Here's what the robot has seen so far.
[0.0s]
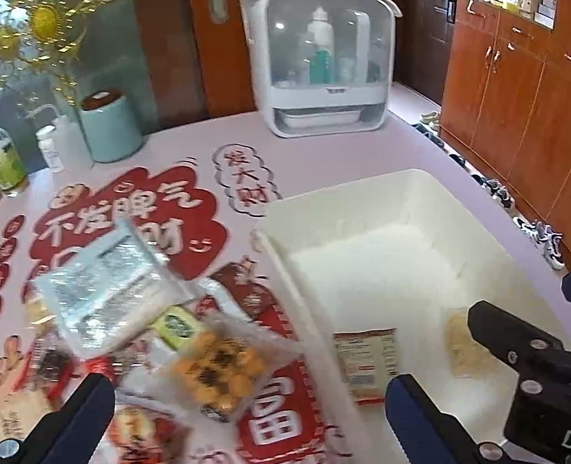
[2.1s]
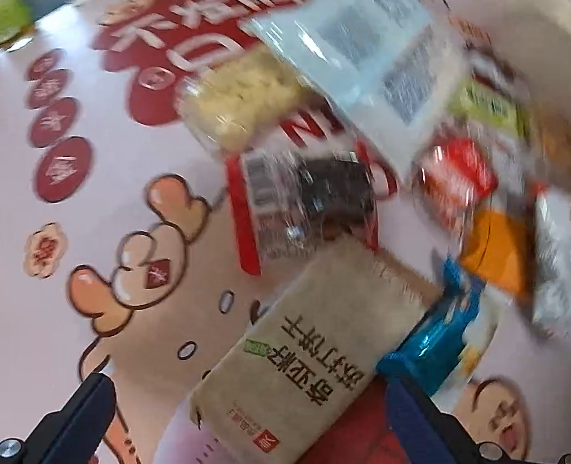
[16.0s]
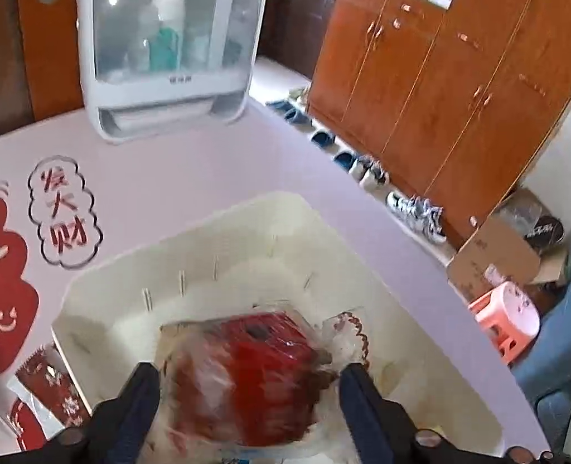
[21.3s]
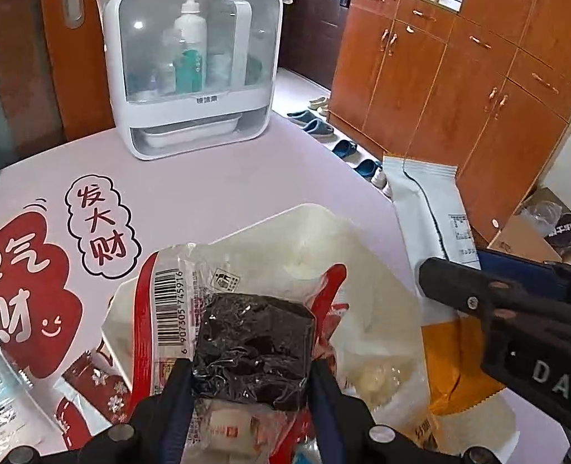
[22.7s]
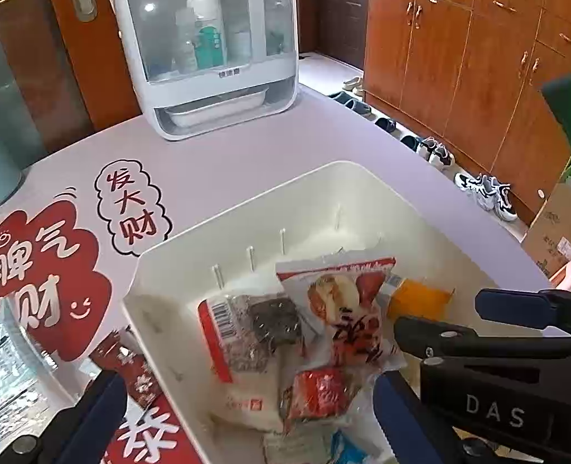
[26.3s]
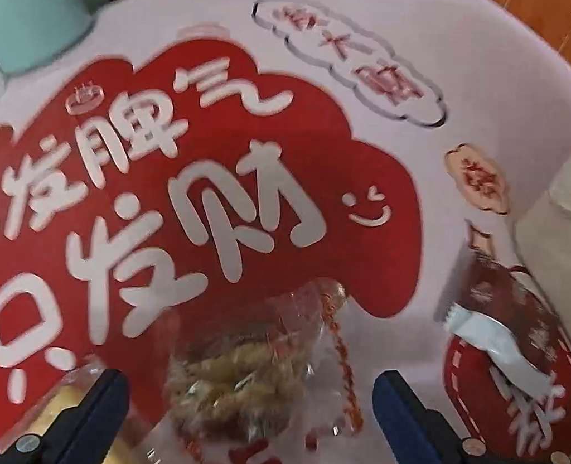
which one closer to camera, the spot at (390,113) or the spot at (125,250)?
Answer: The spot at (125,250)
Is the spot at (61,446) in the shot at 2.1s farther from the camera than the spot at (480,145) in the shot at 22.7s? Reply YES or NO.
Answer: NO
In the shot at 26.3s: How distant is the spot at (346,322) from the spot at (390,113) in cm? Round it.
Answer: About 15cm
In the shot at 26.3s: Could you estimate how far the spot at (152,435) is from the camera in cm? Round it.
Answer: About 12cm
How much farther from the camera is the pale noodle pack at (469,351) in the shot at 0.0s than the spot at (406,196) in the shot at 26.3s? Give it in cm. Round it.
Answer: 12cm
